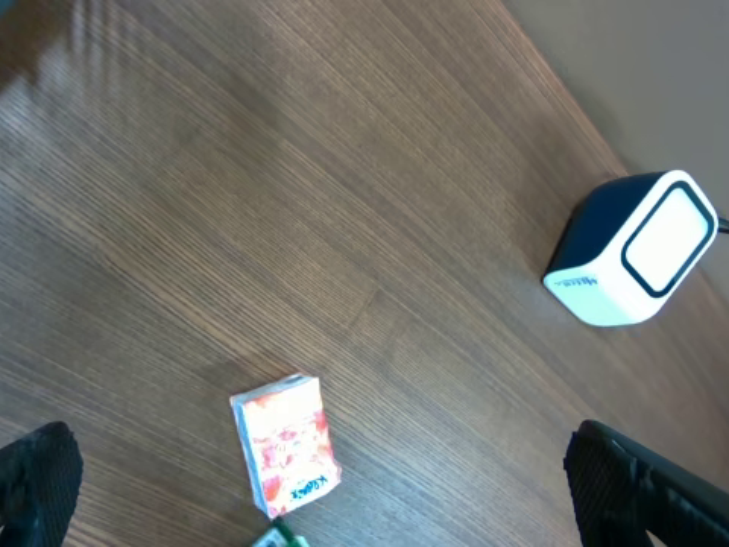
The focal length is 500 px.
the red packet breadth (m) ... 0.052
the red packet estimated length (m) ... 0.075
